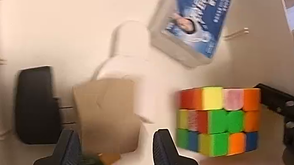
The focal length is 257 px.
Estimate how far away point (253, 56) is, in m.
0.23
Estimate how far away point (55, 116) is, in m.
0.19
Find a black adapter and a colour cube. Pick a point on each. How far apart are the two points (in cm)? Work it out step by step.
Black adapter: at (34, 112), depth ≈ 18.4 cm
Colour cube: at (217, 122), depth ≈ 18.4 cm
Offset in the image plane ≈ 14.0 cm
Depth offset = 18.4 − 18.4 = 0.0 cm
Straight-line distance = √(offset in the image plane² + depth offset²) = √(14.0² + 0.0²) = 14.0 cm
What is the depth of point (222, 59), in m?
0.25
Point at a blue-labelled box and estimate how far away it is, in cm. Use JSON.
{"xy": [192, 11], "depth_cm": 21.5}
